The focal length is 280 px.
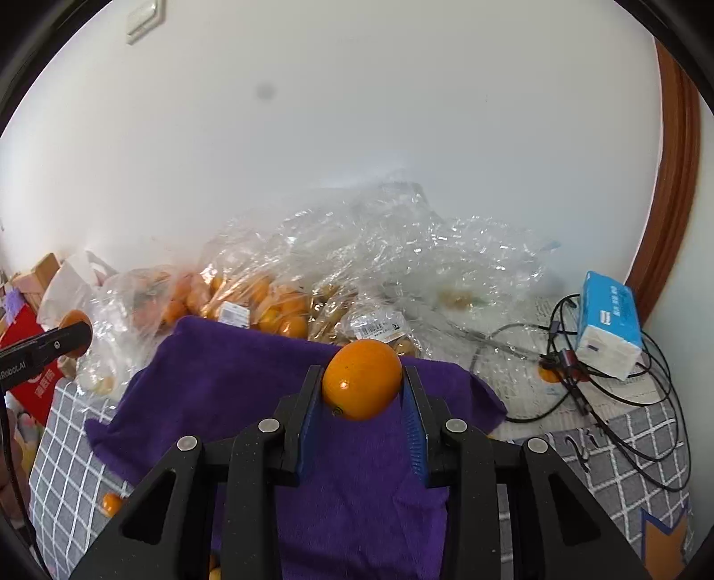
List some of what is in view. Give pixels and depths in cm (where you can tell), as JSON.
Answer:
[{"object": "blue-white box", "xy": [609, 321]}, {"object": "smoother orange fruit", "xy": [362, 379], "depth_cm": 9.9}]

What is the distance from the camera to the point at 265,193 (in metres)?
0.330

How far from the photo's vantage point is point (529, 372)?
0.836 feet

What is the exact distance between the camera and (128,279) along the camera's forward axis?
304mm

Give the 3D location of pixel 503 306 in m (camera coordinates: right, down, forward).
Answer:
(0.166, 0.003, 0.294)

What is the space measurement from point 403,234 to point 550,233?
0.221 meters

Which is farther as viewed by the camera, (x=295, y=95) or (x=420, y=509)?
(x=295, y=95)

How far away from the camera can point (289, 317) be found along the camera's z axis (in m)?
0.314

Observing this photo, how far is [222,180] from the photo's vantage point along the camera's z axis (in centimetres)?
32.1

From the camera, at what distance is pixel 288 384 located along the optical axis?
0.266 metres

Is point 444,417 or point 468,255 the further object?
point 468,255

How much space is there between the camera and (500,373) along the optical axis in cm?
25.8

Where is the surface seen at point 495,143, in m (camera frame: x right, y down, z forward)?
(0.157, -0.189, 0.257)

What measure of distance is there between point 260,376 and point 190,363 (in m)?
0.094

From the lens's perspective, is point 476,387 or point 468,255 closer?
point 476,387

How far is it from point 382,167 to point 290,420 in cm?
29.9

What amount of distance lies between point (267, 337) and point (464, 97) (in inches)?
13.61

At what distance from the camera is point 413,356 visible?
0.261 metres
